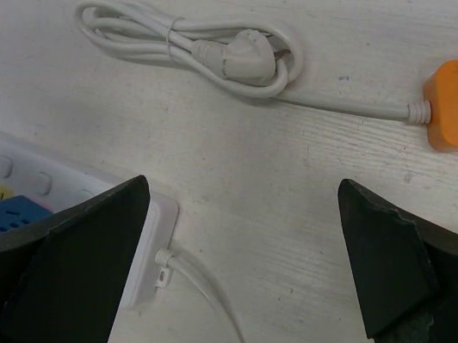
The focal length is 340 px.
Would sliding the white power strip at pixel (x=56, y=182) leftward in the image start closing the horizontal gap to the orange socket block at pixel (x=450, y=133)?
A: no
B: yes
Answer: A
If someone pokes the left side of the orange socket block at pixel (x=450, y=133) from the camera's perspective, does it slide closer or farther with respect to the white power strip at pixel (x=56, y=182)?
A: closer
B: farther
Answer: B
